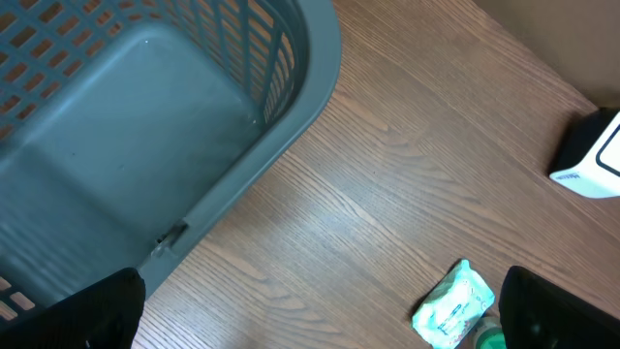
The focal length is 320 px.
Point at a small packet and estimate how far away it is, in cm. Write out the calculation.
Pixel: (455, 305)
Opposite edges: (433, 289), (474, 324)
Span in pixels = √((474 − 433)² + (324 − 289)²) = 54 px
Physical span ≈ 7.4 cm
Depth = focal length × physical span ÷ span in pixels = 320 × 7.4 ÷ 54 = 43.9 cm
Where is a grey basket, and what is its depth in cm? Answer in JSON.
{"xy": [165, 91], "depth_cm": 43.6}
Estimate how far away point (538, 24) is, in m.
0.48
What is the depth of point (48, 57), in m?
0.35
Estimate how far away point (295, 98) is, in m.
0.18
